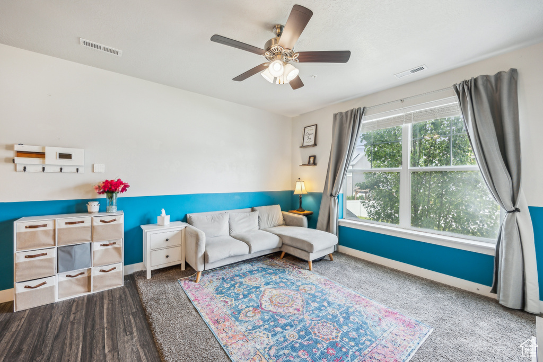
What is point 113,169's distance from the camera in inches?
115

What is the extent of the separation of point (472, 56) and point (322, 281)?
324cm

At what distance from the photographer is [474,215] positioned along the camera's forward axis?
270cm

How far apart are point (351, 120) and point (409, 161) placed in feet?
3.77

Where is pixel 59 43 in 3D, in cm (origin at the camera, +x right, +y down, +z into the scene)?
(-227, -148, 230)

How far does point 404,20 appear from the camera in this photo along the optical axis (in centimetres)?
194

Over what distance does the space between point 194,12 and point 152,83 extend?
69.3 inches

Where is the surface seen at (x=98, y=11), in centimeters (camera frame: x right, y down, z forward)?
(-151, -148, 188)

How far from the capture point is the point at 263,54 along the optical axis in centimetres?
193

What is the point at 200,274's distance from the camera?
9.22 feet

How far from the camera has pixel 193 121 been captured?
142 inches

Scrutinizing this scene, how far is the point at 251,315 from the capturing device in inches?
83.4

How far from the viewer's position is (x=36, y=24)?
2020mm

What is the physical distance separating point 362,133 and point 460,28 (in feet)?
6.27

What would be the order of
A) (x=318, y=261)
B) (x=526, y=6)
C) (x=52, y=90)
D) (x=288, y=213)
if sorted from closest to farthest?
1. (x=526, y=6)
2. (x=52, y=90)
3. (x=318, y=261)
4. (x=288, y=213)

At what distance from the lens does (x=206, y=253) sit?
2791 millimetres

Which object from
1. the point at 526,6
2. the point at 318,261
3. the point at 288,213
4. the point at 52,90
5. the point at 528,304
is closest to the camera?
the point at 526,6

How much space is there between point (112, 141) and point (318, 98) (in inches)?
130

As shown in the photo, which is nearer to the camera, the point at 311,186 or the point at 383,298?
the point at 383,298

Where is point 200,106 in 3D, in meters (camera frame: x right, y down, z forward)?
(-1.21, -1.27, 3.67)

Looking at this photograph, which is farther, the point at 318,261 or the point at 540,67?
the point at 318,261

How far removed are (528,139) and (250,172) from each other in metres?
3.80

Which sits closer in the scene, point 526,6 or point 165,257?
point 526,6
